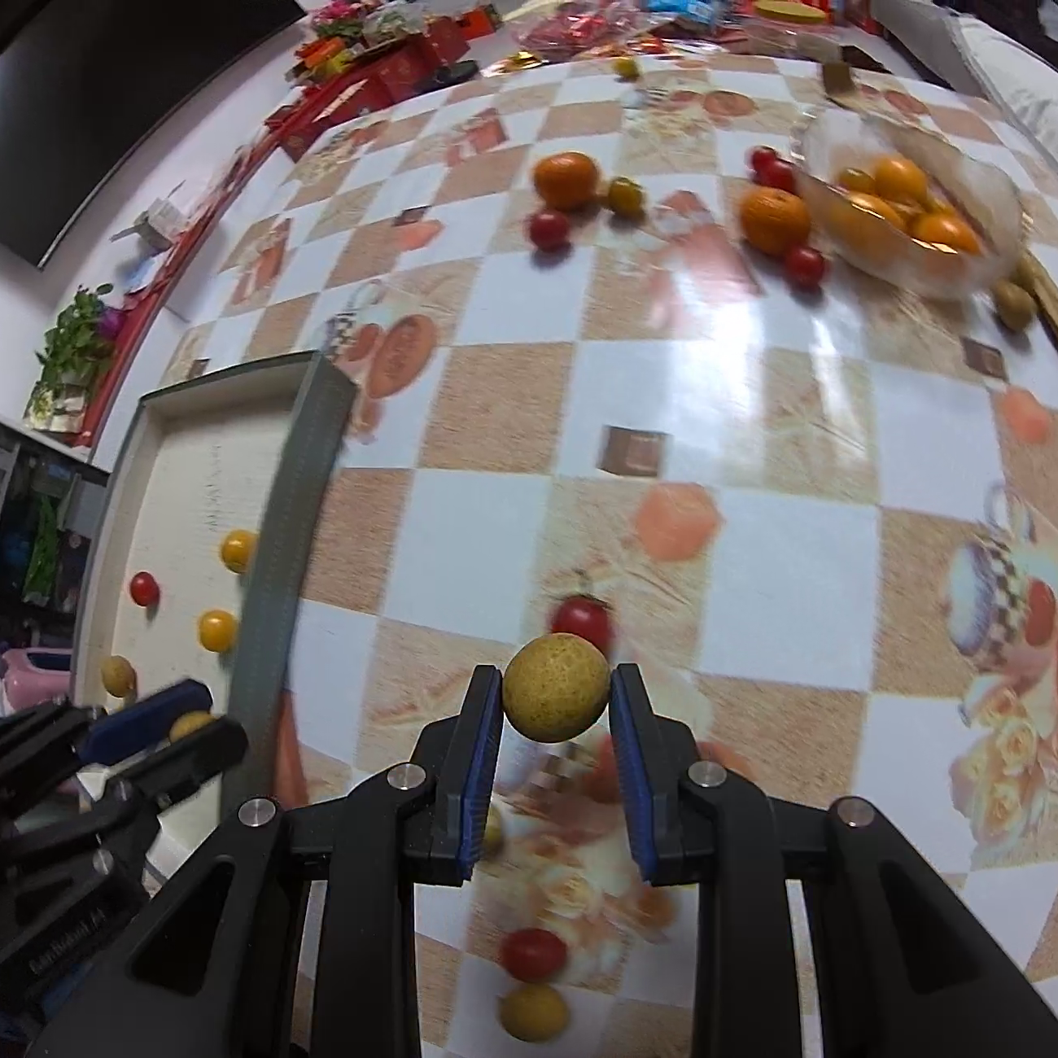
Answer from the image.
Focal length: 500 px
Towing the small yellow fruit seen at x=238, y=548 and the yellow-green round fruit seen at x=558, y=677 away from the lens together, is the small yellow fruit seen at x=238, y=548 the trailing one?
Answer:
no
If the wrist turned the camera toward the small yellow fruit seen at x=238, y=548, would it be turning left or right?
Answer:
left
If this photo were flipped horizontally, which side of the small yellow fruit seen at x=238, y=548 would the red tomato seen at x=531, y=956 appear on, right or left?
Answer:
left
